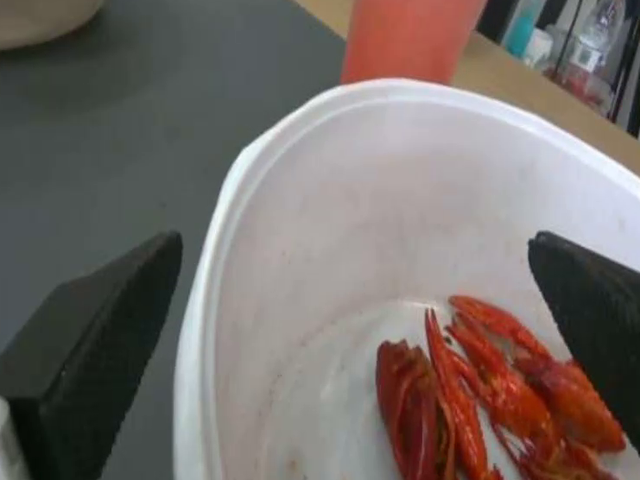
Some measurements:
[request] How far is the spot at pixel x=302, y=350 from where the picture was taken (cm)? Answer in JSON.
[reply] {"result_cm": 19.5}
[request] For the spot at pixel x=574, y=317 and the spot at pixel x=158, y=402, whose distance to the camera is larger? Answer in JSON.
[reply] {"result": "spot at pixel x=158, y=402"}
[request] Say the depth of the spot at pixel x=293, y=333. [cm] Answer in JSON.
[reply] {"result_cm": 18.9}
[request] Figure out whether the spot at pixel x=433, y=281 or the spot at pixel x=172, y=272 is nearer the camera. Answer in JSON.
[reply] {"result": "spot at pixel x=172, y=272"}
